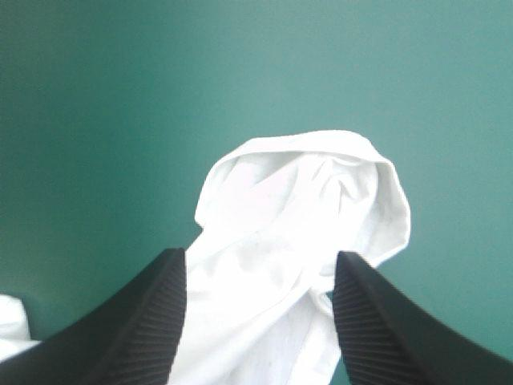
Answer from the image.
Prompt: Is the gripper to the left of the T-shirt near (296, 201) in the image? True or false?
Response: True.

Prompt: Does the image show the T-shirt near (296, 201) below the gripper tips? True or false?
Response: False.

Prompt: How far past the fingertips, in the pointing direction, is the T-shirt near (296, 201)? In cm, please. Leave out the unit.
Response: 9.3

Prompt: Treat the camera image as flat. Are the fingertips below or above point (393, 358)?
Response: Above.

